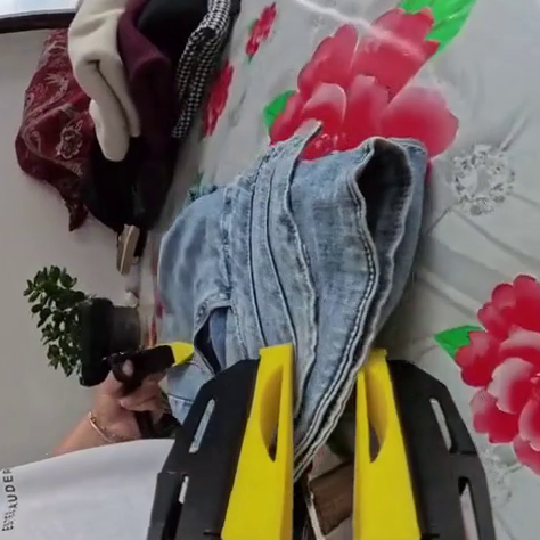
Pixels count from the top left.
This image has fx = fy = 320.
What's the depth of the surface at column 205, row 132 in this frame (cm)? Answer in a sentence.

The surface at column 205, row 132 is at a depth of 49.0cm.

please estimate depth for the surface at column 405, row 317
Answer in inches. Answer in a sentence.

The surface at column 405, row 317 lies at roughly 5.4in from the camera.

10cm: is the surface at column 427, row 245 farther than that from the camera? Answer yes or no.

yes

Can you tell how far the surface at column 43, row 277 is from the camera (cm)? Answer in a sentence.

The surface at column 43, row 277 lies at roughly 88.2cm from the camera.

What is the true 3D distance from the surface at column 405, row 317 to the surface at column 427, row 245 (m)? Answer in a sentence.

The real-world distance between the surface at column 405, row 317 and the surface at column 427, row 245 is approximately 0.034m.

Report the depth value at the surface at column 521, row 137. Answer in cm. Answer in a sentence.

The camera sees the surface at column 521, row 137 at a depth of 9.3cm.

